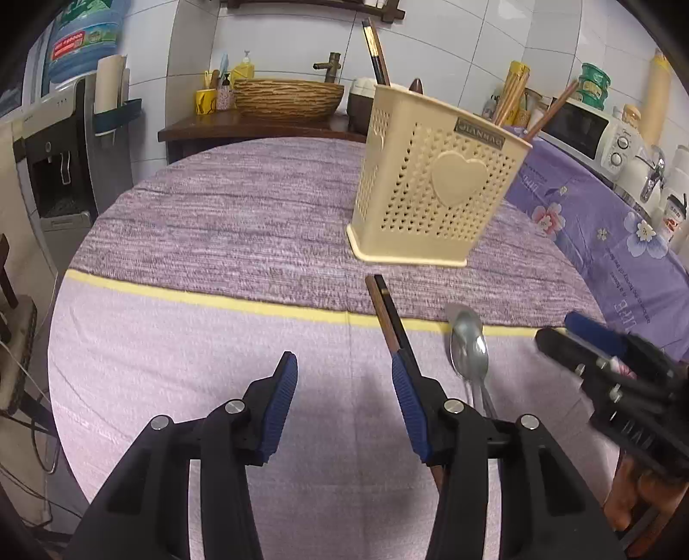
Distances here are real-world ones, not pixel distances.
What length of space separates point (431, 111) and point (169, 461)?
22.9 cm

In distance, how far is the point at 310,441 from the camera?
0.13 meters

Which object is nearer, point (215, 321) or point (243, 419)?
point (243, 419)

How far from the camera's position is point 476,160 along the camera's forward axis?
0.596 feet

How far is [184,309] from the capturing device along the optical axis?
17.1 centimetres

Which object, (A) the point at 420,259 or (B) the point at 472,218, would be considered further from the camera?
(A) the point at 420,259

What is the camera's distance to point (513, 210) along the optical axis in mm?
478

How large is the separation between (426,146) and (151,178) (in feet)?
1.30

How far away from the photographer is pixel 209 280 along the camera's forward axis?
19.6 cm

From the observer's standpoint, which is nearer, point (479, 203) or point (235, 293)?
point (235, 293)

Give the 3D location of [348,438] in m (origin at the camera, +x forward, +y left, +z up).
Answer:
(0.133, -0.002, -0.085)

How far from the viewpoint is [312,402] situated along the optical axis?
14.6 cm

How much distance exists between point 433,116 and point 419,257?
143 millimetres

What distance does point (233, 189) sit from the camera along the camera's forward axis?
0.31 metres

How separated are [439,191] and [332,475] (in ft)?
0.72

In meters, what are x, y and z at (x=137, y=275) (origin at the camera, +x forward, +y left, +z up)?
(0.180, 0.184, 0.012)

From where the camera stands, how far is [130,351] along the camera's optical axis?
134mm

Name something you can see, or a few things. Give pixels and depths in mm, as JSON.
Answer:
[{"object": "cream perforated utensil holder", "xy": [435, 185], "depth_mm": 196}, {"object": "purple tablecloth", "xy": [224, 224], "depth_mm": 252}]
